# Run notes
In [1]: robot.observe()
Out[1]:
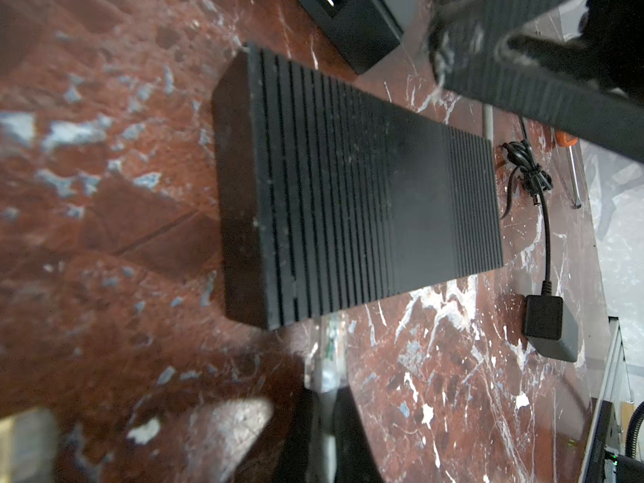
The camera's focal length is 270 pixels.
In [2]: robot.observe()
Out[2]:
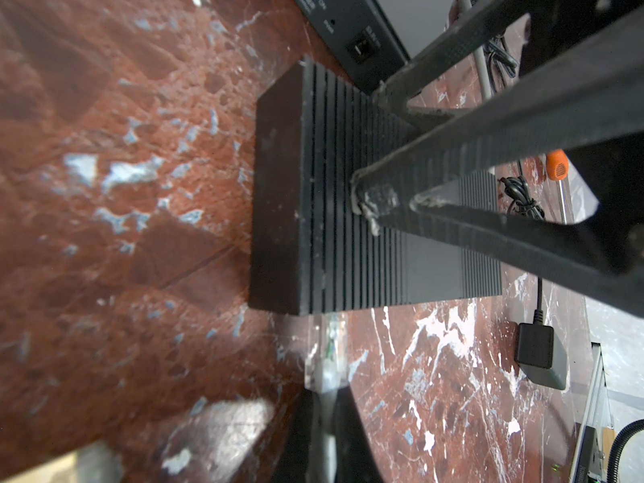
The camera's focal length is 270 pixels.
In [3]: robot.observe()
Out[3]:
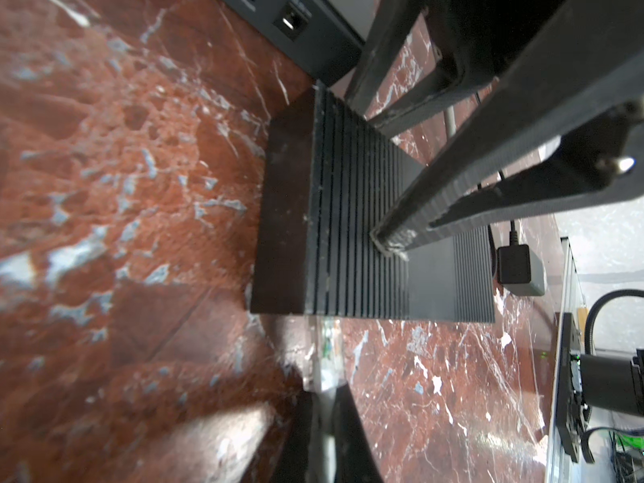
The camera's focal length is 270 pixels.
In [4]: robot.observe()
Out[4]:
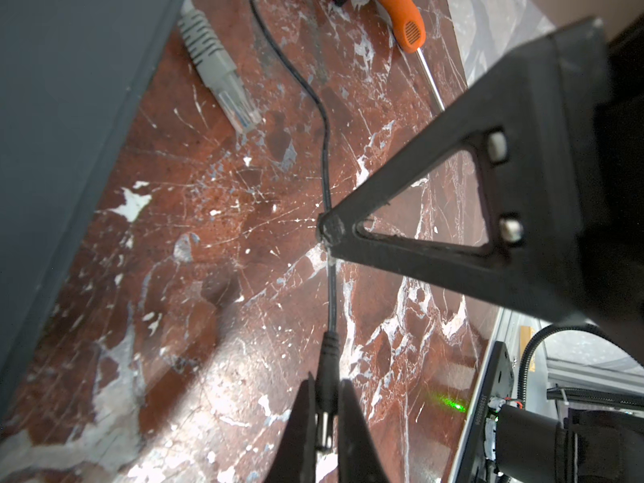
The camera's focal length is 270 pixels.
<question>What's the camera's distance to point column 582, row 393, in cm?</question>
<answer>52 centimetres.</answer>
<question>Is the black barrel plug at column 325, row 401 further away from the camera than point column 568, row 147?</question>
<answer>Yep.</answer>
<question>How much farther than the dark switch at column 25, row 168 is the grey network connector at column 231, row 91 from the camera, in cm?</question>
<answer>5 centimetres.</answer>
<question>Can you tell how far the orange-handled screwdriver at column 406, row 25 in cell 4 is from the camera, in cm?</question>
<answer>22 centimetres.</answer>
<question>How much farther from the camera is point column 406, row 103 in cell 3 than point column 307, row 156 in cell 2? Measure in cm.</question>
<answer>5 centimetres.</answer>
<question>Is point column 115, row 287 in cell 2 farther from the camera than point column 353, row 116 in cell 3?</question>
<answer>Nope.</answer>
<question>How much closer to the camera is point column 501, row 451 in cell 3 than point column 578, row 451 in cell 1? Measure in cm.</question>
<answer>8 centimetres.</answer>
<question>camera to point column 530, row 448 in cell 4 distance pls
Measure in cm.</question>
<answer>26 centimetres.</answer>
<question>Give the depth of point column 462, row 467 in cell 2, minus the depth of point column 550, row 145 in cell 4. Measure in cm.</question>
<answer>10 centimetres.</answer>
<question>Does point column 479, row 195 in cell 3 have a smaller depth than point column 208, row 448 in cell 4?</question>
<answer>Yep.</answer>
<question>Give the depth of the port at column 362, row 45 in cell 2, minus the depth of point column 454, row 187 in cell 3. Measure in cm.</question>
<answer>4 centimetres.</answer>
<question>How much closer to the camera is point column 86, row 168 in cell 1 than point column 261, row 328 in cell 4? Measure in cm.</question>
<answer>6 centimetres.</answer>
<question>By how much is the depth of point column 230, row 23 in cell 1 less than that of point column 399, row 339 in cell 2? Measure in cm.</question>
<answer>4 centimetres.</answer>
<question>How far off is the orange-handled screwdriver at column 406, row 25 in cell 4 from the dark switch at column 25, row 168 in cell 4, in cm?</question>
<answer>26 centimetres.</answer>
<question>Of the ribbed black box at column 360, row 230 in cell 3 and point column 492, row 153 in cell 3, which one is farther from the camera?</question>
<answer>The ribbed black box at column 360, row 230 in cell 3.</answer>
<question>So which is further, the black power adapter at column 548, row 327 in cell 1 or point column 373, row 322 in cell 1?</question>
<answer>The black power adapter at column 548, row 327 in cell 1.</answer>
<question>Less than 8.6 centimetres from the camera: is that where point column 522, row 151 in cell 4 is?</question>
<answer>Yep.</answer>
